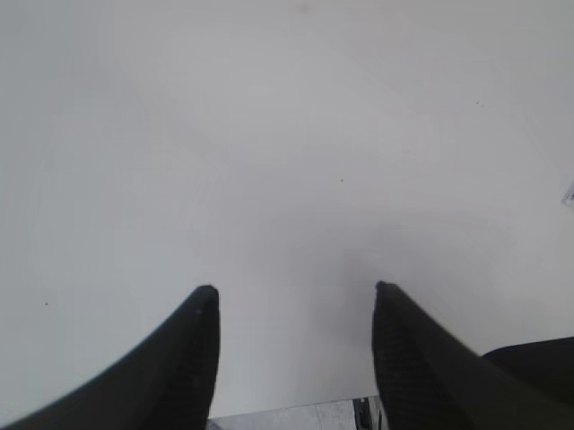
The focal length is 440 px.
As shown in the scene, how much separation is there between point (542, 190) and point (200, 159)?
240mm

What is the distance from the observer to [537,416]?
0.209 ft

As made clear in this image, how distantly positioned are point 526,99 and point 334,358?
8.95 inches

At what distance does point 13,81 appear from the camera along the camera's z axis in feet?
1.077

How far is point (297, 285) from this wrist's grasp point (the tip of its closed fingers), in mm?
210

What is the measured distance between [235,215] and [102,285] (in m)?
0.118

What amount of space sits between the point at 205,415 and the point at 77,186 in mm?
273

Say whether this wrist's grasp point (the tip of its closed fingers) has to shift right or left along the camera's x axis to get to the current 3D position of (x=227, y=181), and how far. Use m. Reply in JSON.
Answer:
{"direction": "left", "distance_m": 0.046}

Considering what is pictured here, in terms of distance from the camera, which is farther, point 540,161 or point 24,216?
point 24,216

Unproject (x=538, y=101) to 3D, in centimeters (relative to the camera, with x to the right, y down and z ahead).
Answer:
(16.8, -6.6, 29.8)

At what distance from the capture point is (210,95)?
317 millimetres

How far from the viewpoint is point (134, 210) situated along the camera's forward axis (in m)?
0.332

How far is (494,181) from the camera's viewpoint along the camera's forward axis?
30.7cm

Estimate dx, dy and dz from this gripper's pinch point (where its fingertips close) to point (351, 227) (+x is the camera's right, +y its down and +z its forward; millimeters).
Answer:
(44, -12, 199)

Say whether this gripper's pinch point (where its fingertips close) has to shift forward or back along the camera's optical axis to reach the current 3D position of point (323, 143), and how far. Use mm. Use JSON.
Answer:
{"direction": "forward", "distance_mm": 193}

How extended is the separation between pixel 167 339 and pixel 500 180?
28.1cm

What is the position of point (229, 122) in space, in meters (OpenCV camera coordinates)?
(-0.042, -0.057, 0.318)

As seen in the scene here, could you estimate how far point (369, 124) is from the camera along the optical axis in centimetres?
30.9

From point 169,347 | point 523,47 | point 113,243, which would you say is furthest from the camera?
point 113,243

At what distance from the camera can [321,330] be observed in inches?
13.02

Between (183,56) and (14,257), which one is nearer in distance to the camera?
(183,56)

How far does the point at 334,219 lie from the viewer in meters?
0.320

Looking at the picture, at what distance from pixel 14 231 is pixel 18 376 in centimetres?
11.9

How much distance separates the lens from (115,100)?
32.3cm

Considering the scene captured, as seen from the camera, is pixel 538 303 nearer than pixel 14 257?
Yes

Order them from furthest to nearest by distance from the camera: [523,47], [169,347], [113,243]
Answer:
[113,243], [523,47], [169,347]

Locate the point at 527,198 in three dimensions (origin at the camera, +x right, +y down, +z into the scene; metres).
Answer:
(0.166, -0.001, 0.307)
